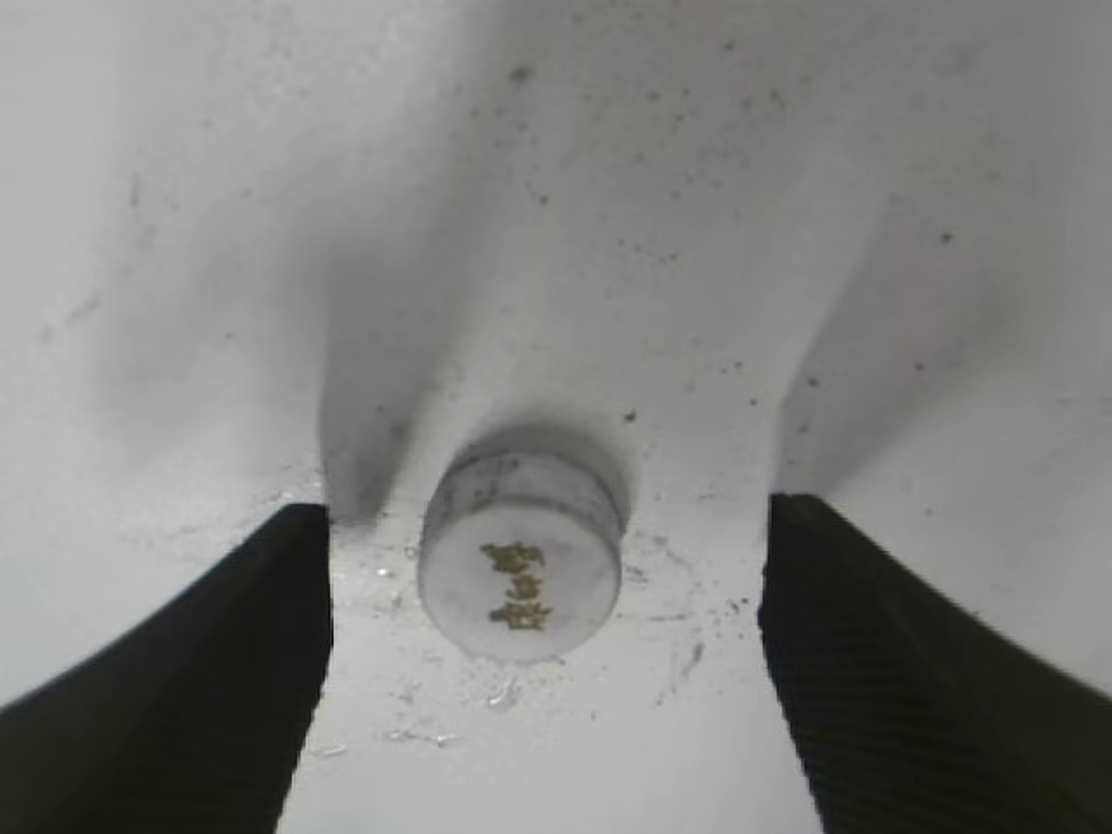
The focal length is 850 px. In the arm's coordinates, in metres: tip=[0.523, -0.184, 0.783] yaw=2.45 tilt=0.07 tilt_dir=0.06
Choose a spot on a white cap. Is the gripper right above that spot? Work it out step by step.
White cap: pixel (520, 577)
Going straight down, the gripper lands at: (552, 564)
Offset right in the picture ≈ -0.004 m
Offset up in the picture ≈ 0.002 m
Picture right, in the arm's axes = (cos(yaw), sin(yaw)) = (cos(2.45), sin(2.45)) = (-0.770, 0.638)
Picture up, in the arm's axes = (-sin(yaw), cos(yaw)) = (-0.638, -0.770)
Move = offset right × picture right + offset up × picture up = -0.004 × (-0.770, 0.638) + 0.002 × (-0.638, -0.770) = (0.002, -0.004) m
New position = tip + move = (0.523, -0.184) + (0.002, -0.004) = (0.525, -0.188) m
Distance to move = √(0.002² + (-0.004)²) = 0.004 m
Lined up (within 0.02 m)? 0.004 < 0.02, so yes
